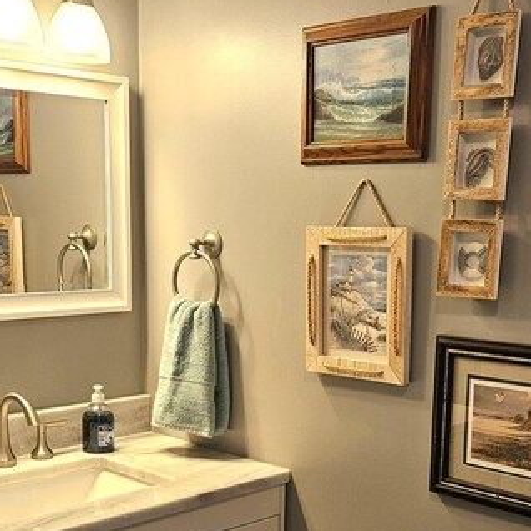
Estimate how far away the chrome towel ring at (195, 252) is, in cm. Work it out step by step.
Edge pixels: (214, 232), (214, 304)
Actual span ≈ 18.8 cm
Apparent span = 304 - 232 = 72 px
Focal length ≈ 950 px
Distance from the camera = focal length × actual span / apparent span = 950 × 18.8 / 72 = 248.1 cm
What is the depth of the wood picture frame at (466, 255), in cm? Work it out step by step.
Edge pixels: (470, 219), (470, 300)
Actual span ≈ 16.5 cm
Apparent span = 300 - 219 = 81 px
Distance from the camera = focal length × actual span / apparent span = 950 × 16.5 / 81 = 193.5 cm
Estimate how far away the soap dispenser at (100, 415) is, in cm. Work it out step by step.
Edge pixels: (98, 384), (98, 455)
Actual span ≈ 18.5 cm
Apparent span = 455 - 384 = 71 px
Distance from the camera = focal length × actual span / apparent span = 950 × 18.5 / 71 = 247.5 cm
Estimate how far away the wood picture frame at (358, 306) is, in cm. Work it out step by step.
Edge pixels: (360, 227), (360, 380)
Actual span ≈ 34.9 cm
Apparent span = 380 - 227 = 153 px
Distance from the camera = focal length × actual span / apparent span = 950 × 34.9 / 153 = 216.7 cm
